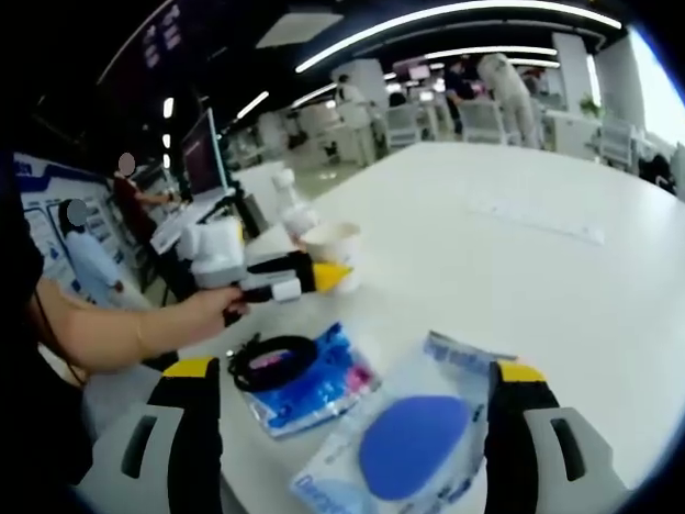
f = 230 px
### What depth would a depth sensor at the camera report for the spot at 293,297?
254 millimeters

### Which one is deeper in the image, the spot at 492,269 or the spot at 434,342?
The spot at 492,269

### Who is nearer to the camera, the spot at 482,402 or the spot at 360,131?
The spot at 482,402

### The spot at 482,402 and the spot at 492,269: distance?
190 millimeters

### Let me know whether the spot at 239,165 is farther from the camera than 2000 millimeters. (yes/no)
Yes

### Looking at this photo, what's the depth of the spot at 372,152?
3353 millimeters

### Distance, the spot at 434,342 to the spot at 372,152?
3602 millimeters

